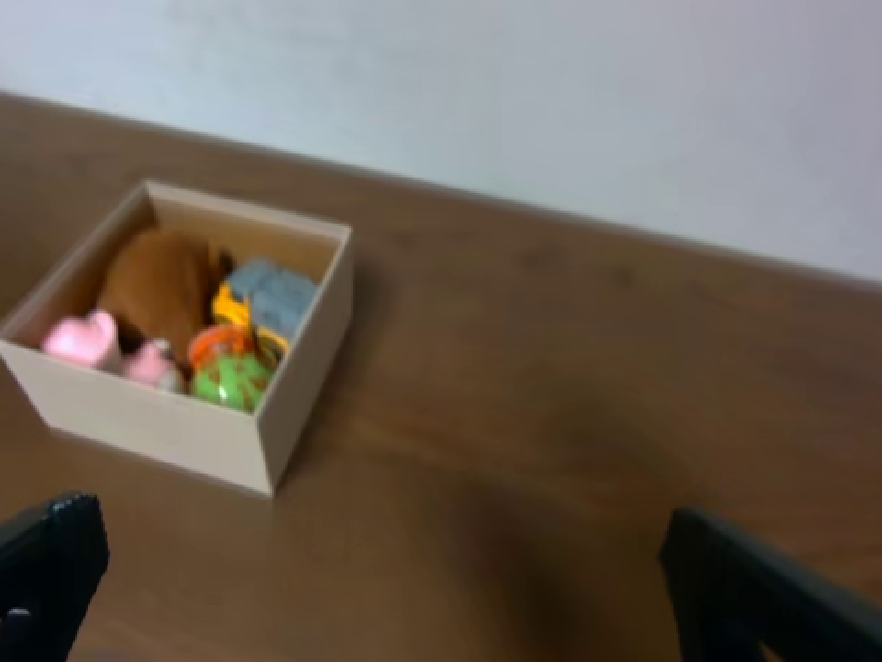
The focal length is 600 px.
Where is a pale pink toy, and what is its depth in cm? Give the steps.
Position in the image: (83, 339)
Opposite edges: (45, 341), (116, 341)
Size in the image = 116 - 45 = 71 px
Real size: about 4.8 cm
Distance = focal length * real size / size in the image = 600 * 4.8 / 71 = 40.6 cm
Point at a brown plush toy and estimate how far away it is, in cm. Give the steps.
Position in the image: (166, 273)
Opposite edges: (138, 340), (184, 234)
Size in the image = sqrt((184 - 138)^2 + (340 - 234)^2) = 116 px
Real size: about 9.2 cm
Distance = focal length * real size / size in the image = 600 * 9.2 / 116 = 47.6 cm
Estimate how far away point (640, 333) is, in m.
0.545
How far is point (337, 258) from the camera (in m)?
0.436
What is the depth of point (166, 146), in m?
0.717
